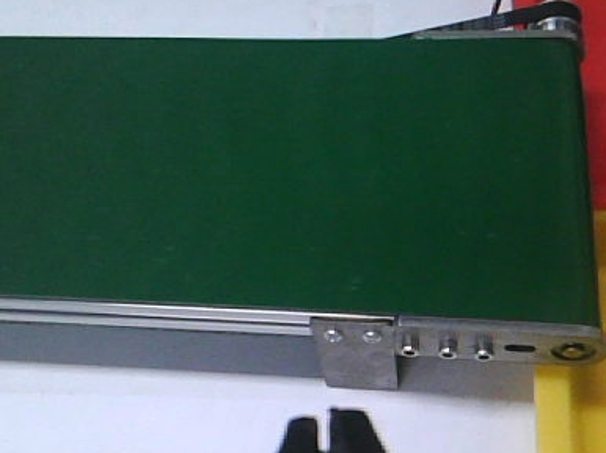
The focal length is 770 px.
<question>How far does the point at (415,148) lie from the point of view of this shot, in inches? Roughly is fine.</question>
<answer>The z-distance from the camera to the point at (415,148) is 13 in.</answer>
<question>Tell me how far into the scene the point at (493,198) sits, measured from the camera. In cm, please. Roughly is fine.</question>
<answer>Relative to the camera, the point at (493,198) sits at a depth of 32 cm.</answer>
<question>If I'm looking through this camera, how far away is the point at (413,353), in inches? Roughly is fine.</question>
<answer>The camera is separated from the point at (413,353) by 12 in.</answer>
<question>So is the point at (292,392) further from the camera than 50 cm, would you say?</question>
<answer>No</answer>
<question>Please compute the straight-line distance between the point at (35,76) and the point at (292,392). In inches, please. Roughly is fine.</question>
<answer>Between the point at (35,76) and the point at (292,392), the distance is 8 in.</answer>
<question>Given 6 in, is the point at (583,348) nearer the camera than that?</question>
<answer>No</answer>
